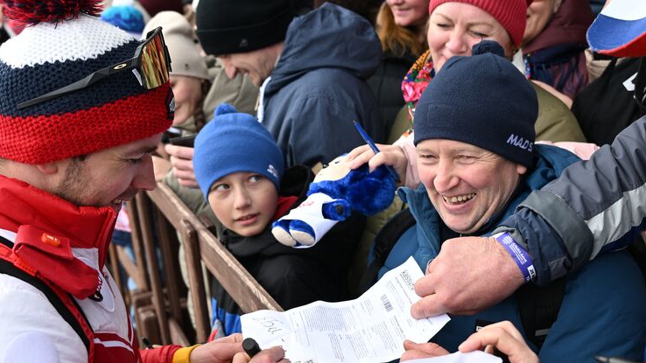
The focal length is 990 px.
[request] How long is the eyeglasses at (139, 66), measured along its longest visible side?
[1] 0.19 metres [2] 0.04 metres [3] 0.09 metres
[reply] 1
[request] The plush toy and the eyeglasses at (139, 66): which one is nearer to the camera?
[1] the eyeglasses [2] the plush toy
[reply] 1
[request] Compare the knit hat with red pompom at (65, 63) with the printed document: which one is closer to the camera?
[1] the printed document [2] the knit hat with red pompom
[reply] 2
